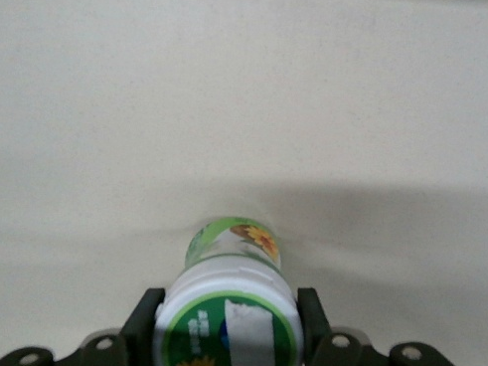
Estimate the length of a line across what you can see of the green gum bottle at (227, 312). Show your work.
Actual size ~ 4.7 cm
Edge pixels: (158, 312), (297, 312)
Size in pixels = 297 - 158 = 139 px
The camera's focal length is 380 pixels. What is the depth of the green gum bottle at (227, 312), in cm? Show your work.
Distance = focal length * actual size / size in pixels = 380 * 4.7 / 139 = 12.8 cm
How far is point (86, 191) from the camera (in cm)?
21.1
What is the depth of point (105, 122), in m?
0.206
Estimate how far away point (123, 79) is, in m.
0.202
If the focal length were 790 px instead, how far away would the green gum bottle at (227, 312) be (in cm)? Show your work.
Distance = focal length * actual size / size in pixels = 790 * 4.7 / 139 = 26.7 cm
